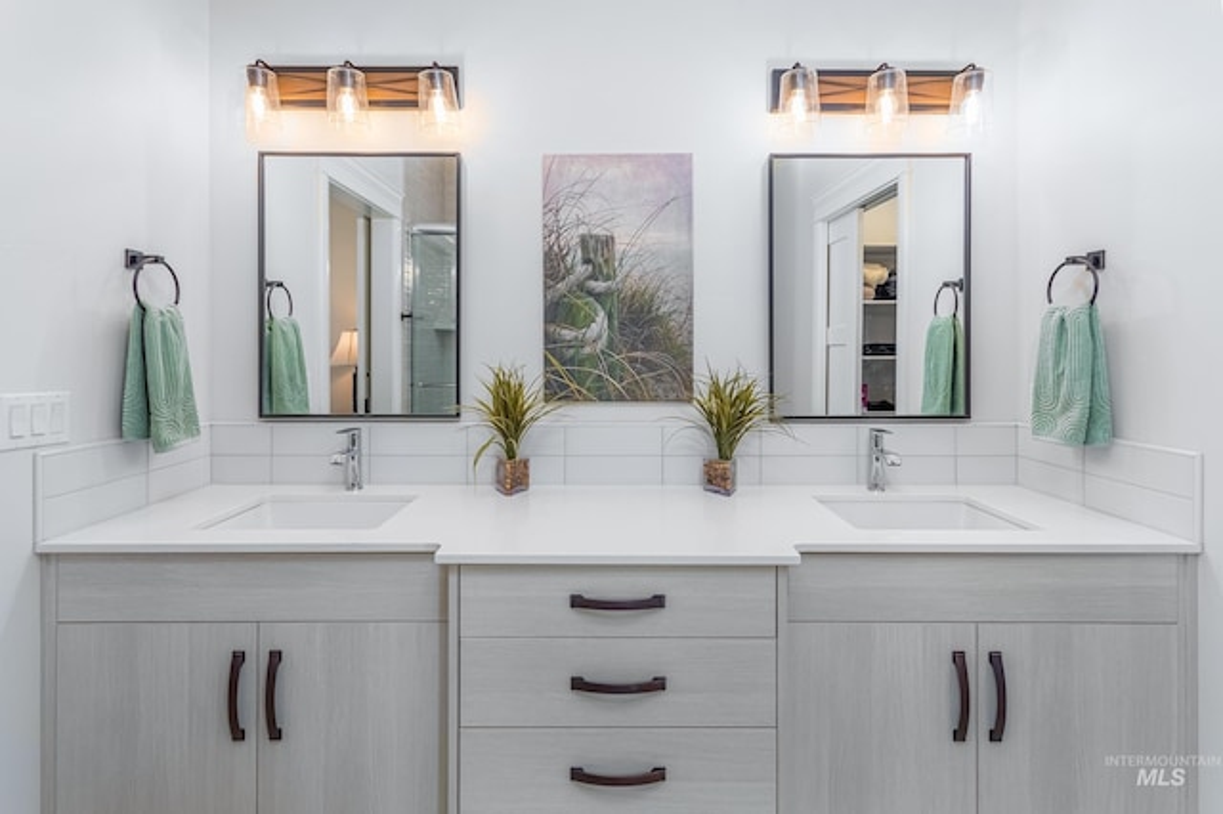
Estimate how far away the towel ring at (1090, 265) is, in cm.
169.7
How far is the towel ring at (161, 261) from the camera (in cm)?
169.4
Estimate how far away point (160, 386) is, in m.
1.656
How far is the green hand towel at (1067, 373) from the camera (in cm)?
164.1
